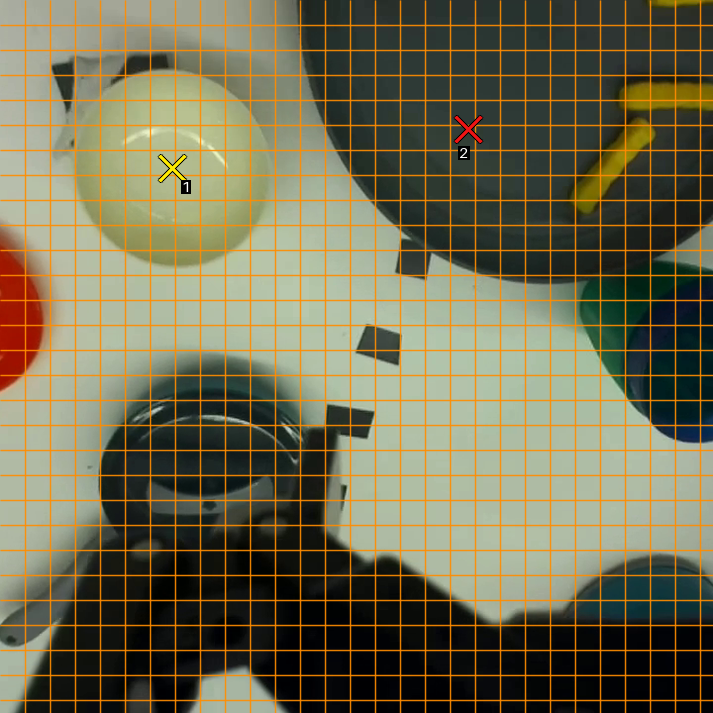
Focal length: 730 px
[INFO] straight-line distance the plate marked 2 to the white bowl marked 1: 145mm.
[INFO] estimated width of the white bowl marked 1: 83mm.
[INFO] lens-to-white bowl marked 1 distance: 340mm.
